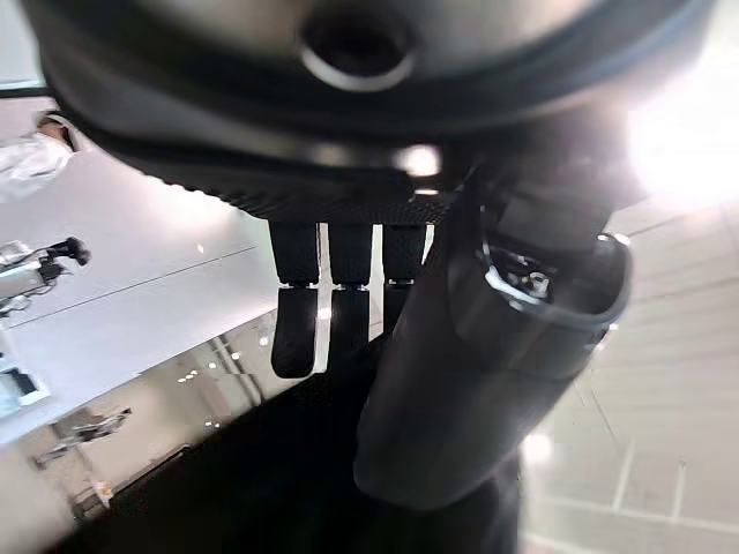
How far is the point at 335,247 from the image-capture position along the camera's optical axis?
0.139 metres

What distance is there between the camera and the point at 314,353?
0.147m

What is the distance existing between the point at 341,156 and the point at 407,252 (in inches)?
3.35

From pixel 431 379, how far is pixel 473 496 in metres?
0.048

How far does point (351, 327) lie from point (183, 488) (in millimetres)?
79

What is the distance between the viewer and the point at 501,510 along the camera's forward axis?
9.4 cm

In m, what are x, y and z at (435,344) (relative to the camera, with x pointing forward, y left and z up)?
(0.068, -0.010, -0.011)

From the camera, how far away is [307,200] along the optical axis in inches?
3.08

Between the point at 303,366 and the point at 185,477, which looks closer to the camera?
the point at 185,477

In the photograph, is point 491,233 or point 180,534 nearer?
point 491,233

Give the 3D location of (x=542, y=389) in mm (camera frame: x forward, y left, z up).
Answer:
(67, -30, -19)

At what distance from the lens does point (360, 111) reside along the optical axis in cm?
5.3

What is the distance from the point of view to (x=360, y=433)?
93 mm

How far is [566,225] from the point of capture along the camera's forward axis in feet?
0.202

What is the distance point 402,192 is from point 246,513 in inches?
3.49

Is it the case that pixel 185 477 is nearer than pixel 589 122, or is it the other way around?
pixel 589 122

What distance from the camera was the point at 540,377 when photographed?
0.213ft
